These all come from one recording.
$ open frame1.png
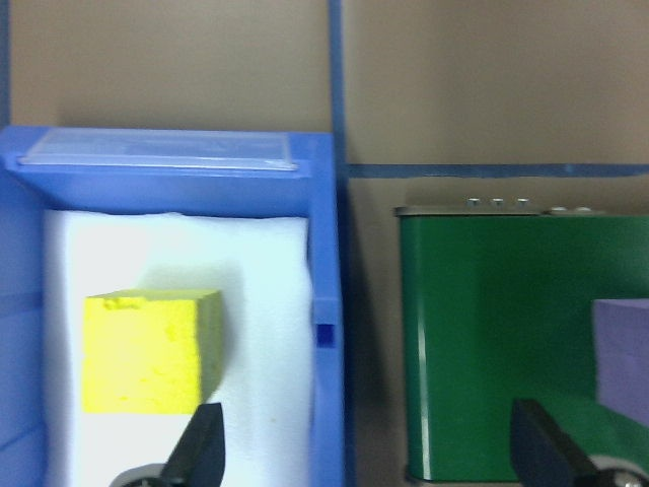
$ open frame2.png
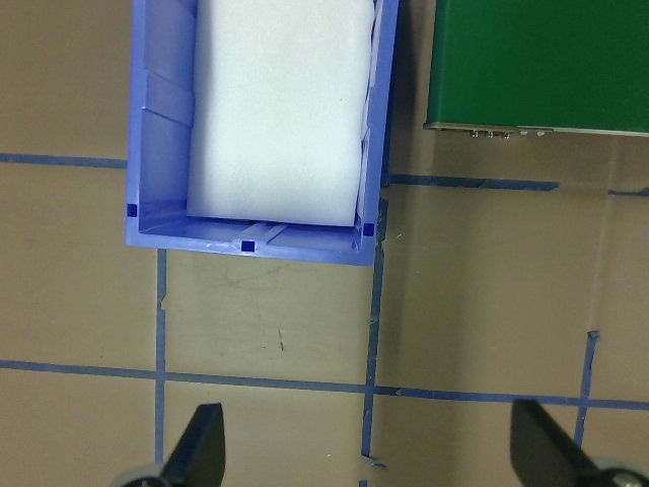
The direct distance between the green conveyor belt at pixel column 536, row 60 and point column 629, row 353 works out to 33.6 centimeters.
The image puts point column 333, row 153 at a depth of 48.2 centimeters.
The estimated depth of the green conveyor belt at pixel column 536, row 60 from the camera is 41.8 centimeters.
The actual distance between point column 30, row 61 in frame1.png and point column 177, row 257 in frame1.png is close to 17.2 centimeters.
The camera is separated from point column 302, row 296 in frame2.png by 52.8 centimeters.
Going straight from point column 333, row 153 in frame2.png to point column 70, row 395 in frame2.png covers 42.3 centimeters.
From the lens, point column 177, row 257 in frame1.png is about 27.8 centimeters away.
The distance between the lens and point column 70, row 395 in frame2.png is 56.0 centimeters.
